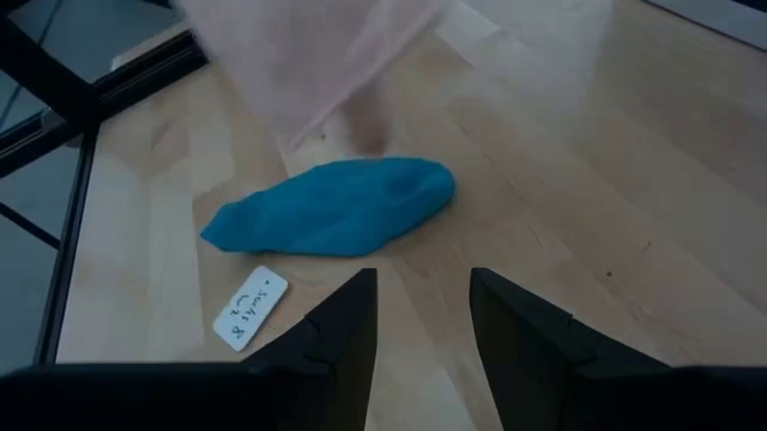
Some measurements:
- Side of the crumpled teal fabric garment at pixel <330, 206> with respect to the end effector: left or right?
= left
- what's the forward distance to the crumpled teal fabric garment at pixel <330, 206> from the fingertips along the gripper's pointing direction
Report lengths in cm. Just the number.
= 15.3
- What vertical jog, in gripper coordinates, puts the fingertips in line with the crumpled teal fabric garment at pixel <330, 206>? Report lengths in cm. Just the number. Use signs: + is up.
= -3.0
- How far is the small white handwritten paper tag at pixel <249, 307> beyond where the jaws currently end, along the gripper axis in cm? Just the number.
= 12.6
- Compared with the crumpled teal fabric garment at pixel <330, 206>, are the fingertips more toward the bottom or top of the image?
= bottom
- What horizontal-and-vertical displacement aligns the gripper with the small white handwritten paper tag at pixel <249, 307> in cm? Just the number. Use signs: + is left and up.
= (10.1, -9.2)
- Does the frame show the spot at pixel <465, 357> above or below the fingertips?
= below
